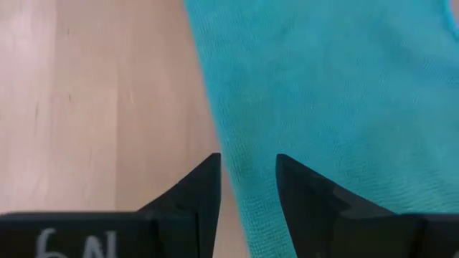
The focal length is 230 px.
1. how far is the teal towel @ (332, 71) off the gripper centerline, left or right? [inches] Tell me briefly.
About 2 inches to the right.
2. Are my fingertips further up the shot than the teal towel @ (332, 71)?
No.
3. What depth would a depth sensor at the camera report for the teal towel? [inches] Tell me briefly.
5 inches or so.
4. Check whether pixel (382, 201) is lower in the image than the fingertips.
Yes.
